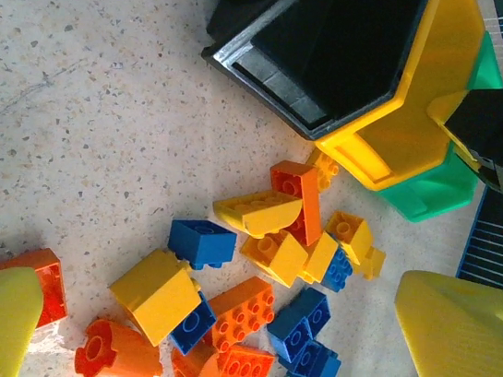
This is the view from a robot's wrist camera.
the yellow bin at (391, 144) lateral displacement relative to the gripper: Right: 0.169 m.
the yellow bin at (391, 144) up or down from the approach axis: Down.
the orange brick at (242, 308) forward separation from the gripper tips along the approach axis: 0.121 m.
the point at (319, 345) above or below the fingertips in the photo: Below.
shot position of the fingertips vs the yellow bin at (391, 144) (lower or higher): Lower.
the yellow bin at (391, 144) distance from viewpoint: 0.347 m.
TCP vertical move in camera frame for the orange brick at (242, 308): Down.
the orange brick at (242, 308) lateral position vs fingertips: Right: 0.019 m.
